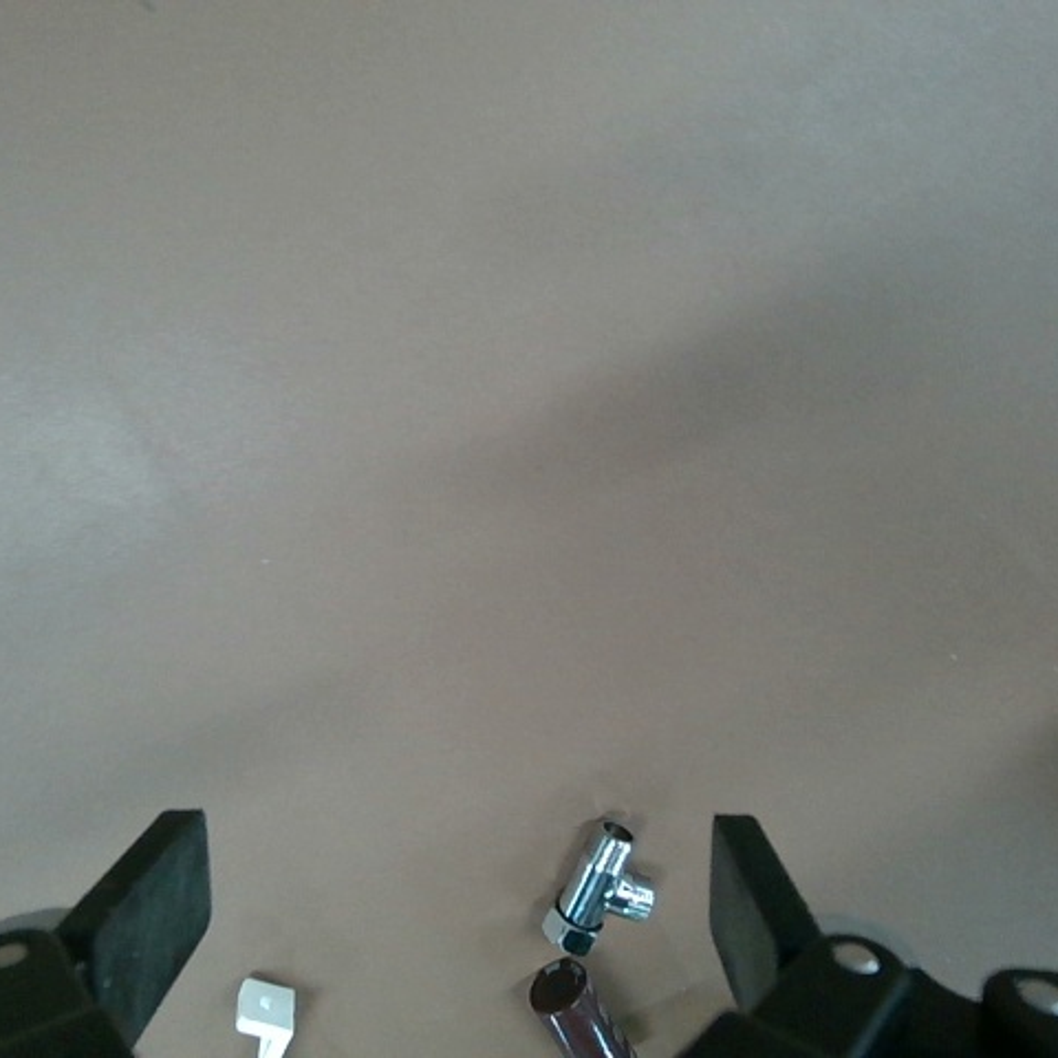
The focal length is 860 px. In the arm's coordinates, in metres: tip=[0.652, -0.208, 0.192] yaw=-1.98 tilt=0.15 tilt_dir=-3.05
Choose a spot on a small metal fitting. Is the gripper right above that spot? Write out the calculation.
Small metal fitting: pixel (602, 887)
Where the gripper would land: (454, 585)
Gap right in the image ≈ 0.060 m
Gap up in the image ≈ -0.139 m
Image right, in the arm's axes = (cos(yaw), sin(yaw)) = (cos(-1.98), sin(-1.98)) = (-0.398, -0.917)
Image up, in the arm's axes = (-sin(yaw), cos(yaw)) = (0.917, -0.398)
Move = gap right * image right + gap up * image up = 0.060 * (-0.398, -0.917) + (-0.139) * (0.917, -0.398) = (-0.151, 0.000) m
New position = tip + move = (0.652, -0.208) + (-0.151, 0.000) = (0.501, -0.208) m
Length of the move = sqrt((-0.151)^2 + 0.000^2) = 0.151 m
Lined up (within 0.02 m)? 0.151 >= 0.02, so no
